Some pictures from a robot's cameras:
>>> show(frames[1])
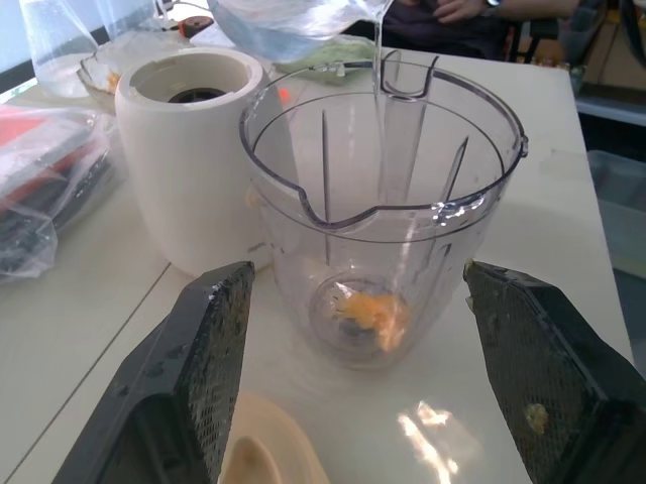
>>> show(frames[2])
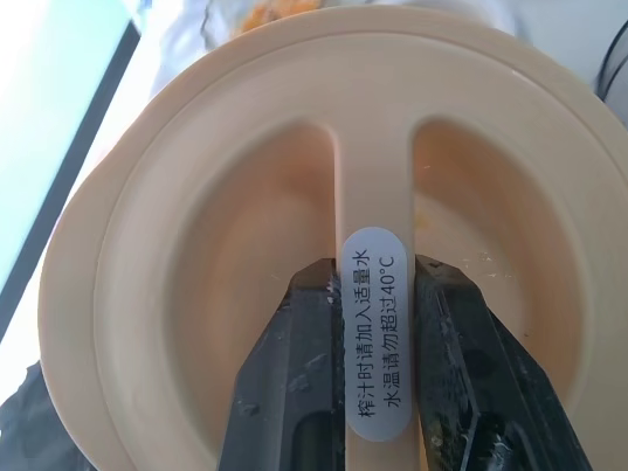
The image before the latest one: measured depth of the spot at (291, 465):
21.9 centimetres
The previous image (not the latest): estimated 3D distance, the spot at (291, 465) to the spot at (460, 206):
17.1 centimetres
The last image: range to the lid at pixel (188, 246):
10.1 centimetres
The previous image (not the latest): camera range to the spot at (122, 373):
6.1 centimetres
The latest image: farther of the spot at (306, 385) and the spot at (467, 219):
the spot at (467, 219)
